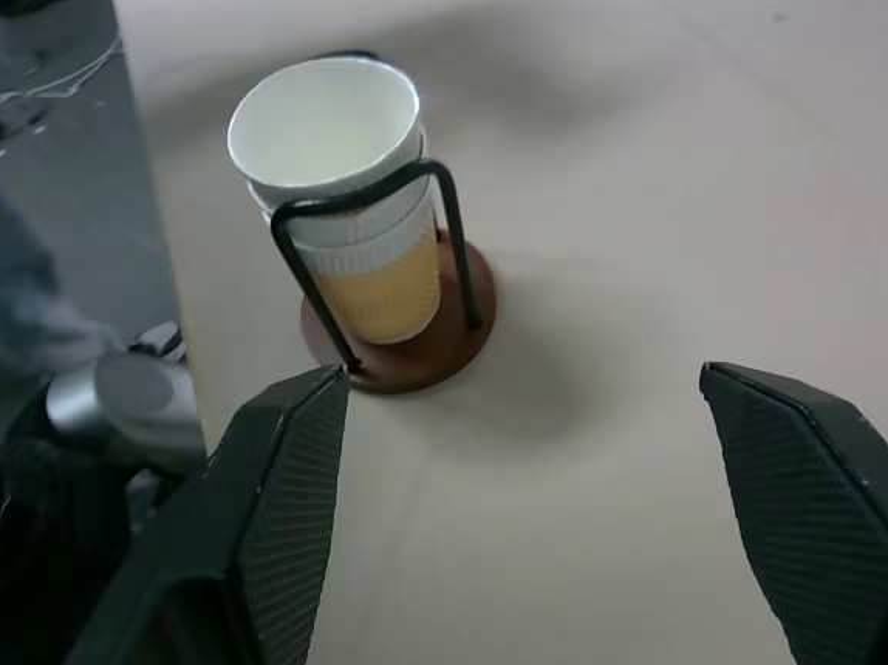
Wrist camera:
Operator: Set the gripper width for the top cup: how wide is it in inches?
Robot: 2.6 inches
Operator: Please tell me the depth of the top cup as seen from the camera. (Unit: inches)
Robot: 8.7 inches
